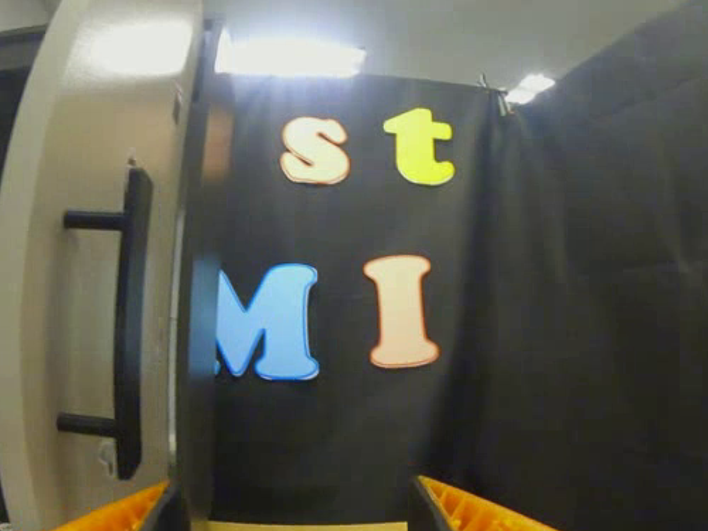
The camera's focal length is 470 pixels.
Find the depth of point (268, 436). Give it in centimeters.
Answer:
approx. 92.5 cm
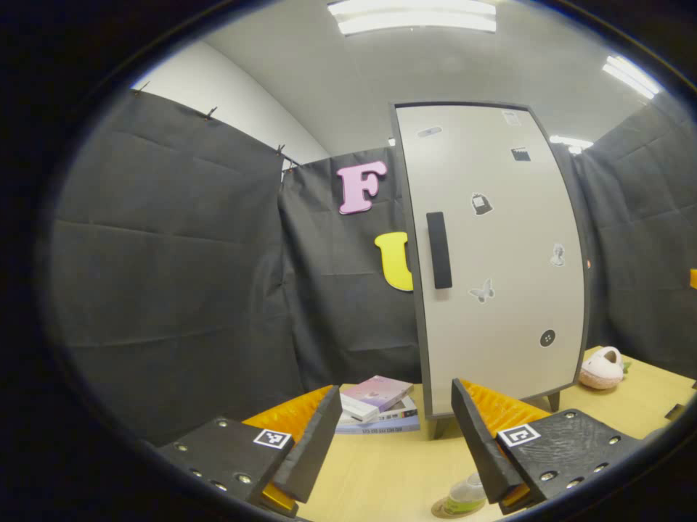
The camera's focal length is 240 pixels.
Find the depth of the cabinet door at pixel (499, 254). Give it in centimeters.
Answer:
approx. 36.8 cm
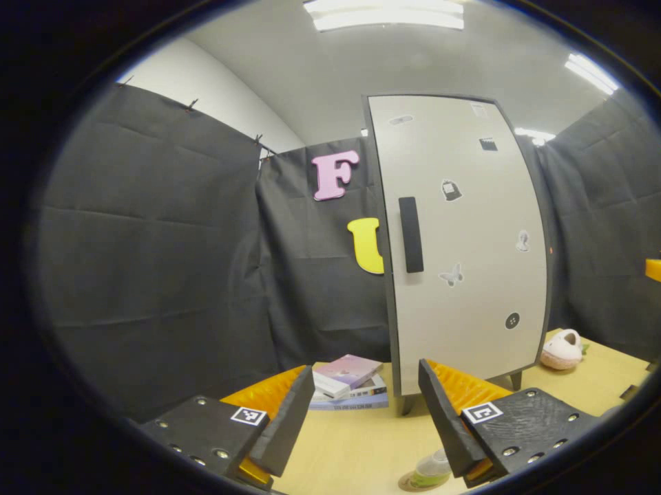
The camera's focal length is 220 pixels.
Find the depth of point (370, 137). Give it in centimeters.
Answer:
approx. 44.8 cm
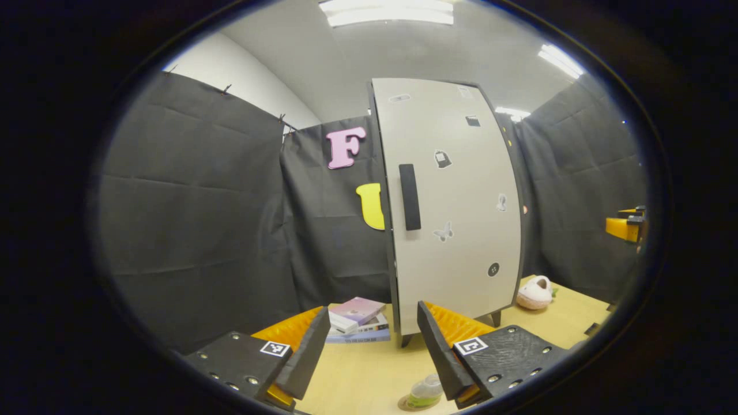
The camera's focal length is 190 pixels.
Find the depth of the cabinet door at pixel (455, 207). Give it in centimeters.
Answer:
approx. 39.9 cm
